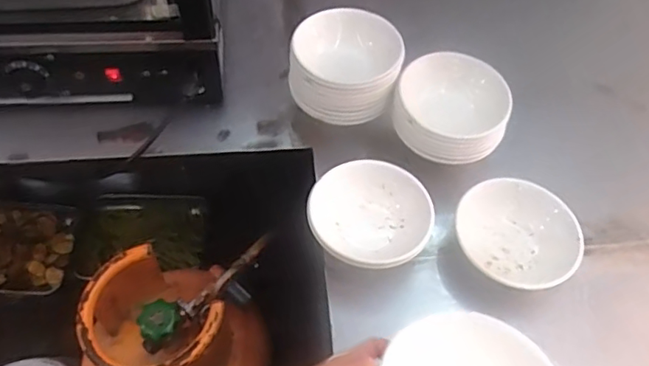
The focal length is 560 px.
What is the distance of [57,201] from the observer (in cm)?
117.3

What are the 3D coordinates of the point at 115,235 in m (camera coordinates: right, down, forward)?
(-0.436, 0.110, 1.161)

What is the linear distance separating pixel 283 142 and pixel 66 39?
310 mm

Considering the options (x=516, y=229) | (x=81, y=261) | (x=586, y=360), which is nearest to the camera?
(x=586, y=360)

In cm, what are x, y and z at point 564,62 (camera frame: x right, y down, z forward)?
(41.9, -21.1, 97.2)

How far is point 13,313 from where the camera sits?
42.74 inches

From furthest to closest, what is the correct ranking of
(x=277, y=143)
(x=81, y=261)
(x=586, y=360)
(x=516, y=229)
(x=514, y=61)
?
1. (x=81, y=261)
2. (x=514, y=61)
3. (x=277, y=143)
4. (x=516, y=229)
5. (x=586, y=360)

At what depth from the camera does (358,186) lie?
70.8cm

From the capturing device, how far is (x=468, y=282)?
67.9 centimetres

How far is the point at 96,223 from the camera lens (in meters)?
1.168

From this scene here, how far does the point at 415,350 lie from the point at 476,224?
0.924ft

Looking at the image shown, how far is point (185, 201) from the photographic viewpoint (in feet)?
3.929

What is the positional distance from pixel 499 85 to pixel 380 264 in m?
0.292

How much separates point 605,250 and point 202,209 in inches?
30.81

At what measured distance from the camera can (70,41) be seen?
0.715 meters

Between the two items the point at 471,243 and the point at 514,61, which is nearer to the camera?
the point at 471,243

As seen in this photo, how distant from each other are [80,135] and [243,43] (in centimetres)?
28.8

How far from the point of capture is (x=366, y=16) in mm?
756

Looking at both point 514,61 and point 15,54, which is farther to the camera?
point 514,61

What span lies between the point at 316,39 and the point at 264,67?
0.150 m

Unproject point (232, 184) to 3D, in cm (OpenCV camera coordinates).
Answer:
(-18.5, 0.4, 112.0)

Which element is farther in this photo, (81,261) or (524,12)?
(81,261)

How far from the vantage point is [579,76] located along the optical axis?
96.1cm
